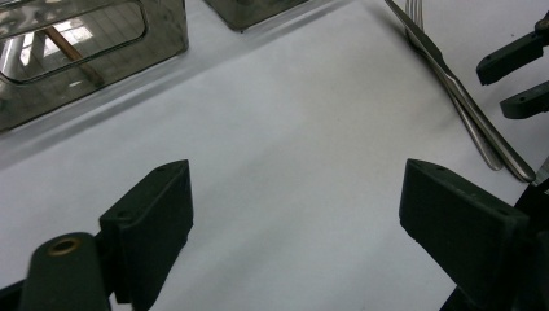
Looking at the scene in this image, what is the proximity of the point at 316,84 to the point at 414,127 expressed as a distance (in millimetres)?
94

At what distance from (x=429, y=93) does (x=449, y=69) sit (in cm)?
4.9

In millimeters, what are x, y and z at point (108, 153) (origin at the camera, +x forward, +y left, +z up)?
(186, 111, 1)

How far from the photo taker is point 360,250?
0.625 ft

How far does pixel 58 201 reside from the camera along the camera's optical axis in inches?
6.62

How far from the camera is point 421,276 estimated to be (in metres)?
0.191

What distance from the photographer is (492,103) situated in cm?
27.6

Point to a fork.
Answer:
(414, 13)

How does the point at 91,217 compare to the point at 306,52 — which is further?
the point at 306,52

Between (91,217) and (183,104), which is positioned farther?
(183,104)

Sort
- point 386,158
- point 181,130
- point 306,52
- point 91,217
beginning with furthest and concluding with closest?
1. point 306,52
2. point 386,158
3. point 181,130
4. point 91,217

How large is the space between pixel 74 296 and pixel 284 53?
0.783ft

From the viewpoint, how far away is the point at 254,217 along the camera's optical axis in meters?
0.187

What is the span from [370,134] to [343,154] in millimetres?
34

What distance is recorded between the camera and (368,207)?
8.06 inches

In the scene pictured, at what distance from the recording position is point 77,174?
0.580ft

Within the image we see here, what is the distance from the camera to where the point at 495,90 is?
286 millimetres

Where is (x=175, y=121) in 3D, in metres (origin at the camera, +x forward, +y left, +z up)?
(0.205, 0.072, 0.025)
